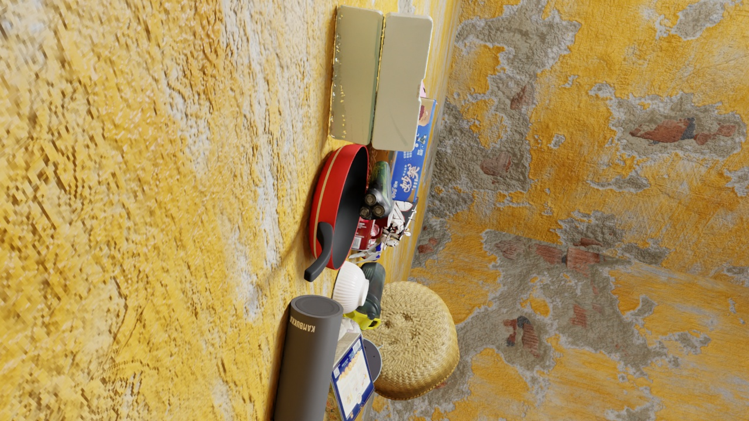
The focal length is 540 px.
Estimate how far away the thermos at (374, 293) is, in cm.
133.3
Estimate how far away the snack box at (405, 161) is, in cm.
108.4
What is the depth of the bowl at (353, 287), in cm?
118.6
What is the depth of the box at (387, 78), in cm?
76.3
